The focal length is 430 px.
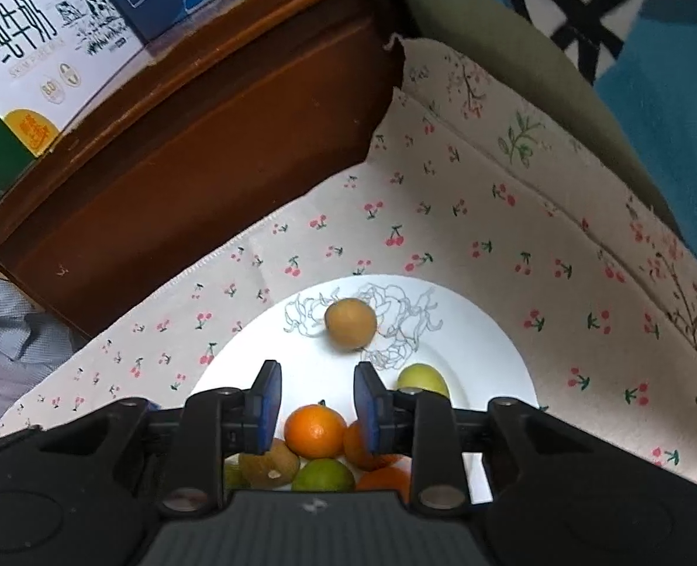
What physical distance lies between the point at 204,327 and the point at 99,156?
0.17m

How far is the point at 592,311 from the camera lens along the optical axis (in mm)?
187

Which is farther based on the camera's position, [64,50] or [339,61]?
[64,50]

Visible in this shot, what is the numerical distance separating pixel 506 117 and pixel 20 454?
225mm

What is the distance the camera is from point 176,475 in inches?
2.42

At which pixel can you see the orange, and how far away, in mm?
(316, 430), 192 mm

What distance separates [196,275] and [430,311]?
21.7 centimetres

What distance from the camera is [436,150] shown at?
273 millimetres

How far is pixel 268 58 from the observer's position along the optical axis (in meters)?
0.28

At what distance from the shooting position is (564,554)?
4.3cm

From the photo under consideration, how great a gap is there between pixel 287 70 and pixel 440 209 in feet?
0.49

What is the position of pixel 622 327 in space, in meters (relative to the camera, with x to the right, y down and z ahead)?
(0.127, 0.022, 0.172)

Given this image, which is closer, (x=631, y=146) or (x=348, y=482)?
(x=631, y=146)

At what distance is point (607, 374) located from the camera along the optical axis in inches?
6.74

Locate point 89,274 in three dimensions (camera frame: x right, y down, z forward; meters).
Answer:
(-0.256, -0.007, 0.377)

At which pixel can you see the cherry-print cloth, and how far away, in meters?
(494, 250), 0.241 meters

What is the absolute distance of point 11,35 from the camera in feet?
0.84

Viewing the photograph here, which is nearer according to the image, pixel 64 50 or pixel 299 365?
pixel 299 365

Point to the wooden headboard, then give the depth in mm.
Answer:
[214, 156], 328 mm

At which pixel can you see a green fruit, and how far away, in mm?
(324, 476), 176 mm

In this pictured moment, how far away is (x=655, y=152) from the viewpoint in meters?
0.10
